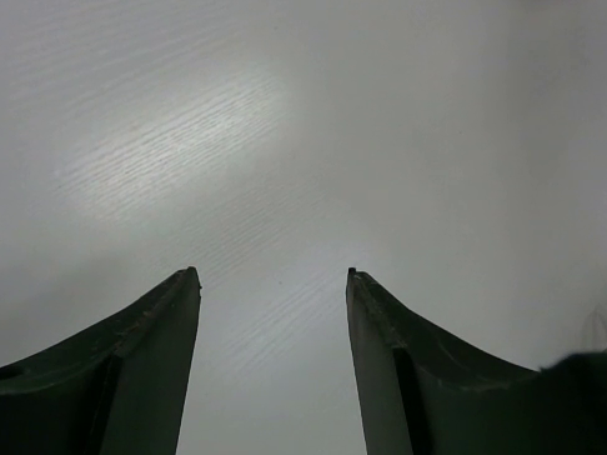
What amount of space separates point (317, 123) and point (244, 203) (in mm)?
89

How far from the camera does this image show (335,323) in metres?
0.396

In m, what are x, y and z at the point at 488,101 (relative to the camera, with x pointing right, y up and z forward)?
(0.184, 0.125, 0.485)

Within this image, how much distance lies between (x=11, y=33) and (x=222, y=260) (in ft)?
0.618

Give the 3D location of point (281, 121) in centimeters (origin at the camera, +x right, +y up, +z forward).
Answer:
(-1.6, 7.9, 36.6)

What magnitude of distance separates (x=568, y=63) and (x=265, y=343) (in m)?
0.468

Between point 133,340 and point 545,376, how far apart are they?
0.242 ft

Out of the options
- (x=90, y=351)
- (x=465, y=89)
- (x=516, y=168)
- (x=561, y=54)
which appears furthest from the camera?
(x=561, y=54)

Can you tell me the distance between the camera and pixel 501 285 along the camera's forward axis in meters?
0.503

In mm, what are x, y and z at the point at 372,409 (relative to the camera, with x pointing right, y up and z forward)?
(16, -41, 111)

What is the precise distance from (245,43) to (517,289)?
0.371m

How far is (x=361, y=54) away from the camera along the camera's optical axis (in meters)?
0.402

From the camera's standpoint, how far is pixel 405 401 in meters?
0.077

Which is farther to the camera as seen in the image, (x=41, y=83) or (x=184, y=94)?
(x=184, y=94)

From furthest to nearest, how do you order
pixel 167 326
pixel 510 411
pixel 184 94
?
pixel 184 94 > pixel 167 326 > pixel 510 411

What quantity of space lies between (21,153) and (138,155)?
0.218 feet

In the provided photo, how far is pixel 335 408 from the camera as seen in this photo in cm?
39.8

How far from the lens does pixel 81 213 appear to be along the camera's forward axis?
0.971 ft

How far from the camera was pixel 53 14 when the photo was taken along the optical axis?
0.284m

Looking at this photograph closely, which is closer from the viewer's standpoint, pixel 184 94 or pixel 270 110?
pixel 184 94

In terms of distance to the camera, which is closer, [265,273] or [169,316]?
[169,316]

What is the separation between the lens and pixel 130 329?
0.097 metres

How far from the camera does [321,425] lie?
39.2cm
